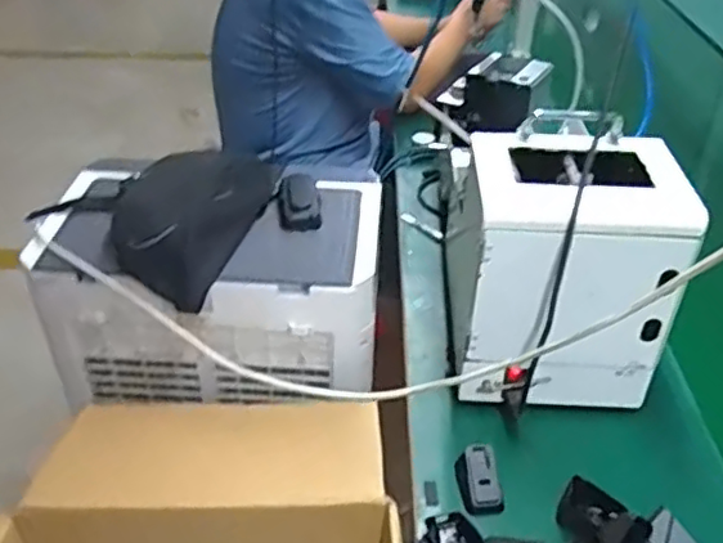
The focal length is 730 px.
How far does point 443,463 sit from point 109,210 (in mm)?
541

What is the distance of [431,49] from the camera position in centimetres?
150.2

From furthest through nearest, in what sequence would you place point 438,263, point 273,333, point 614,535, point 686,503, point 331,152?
point 331,152 → point 438,263 → point 273,333 → point 686,503 → point 614,535

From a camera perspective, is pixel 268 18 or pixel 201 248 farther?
pixel 268 18

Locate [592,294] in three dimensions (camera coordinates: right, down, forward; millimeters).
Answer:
(242, 24, 771)

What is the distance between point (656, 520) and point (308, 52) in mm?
1093

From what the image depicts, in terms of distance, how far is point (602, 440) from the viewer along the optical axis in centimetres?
86.9

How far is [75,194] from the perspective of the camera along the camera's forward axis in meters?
1.043

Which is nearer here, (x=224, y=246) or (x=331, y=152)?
(x=224, y=246)

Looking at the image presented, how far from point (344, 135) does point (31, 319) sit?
1063mm

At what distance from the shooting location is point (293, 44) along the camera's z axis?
4.813ft

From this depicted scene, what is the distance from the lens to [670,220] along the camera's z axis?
0.734 metres

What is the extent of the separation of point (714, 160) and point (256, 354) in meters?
1.636

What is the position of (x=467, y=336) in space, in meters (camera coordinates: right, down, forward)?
(0.121, 0.074, 0.838)

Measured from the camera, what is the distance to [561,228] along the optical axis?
757 mm

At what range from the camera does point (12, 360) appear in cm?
196.1

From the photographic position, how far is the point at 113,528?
72.8cm

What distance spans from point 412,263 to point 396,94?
0.473m

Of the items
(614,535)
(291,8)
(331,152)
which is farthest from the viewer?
(331,152)

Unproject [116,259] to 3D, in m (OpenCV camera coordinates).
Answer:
(-0.295, -0.015, 0.884)

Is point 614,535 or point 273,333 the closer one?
point 614,535

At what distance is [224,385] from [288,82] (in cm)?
75.9

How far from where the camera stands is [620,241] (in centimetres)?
74.1
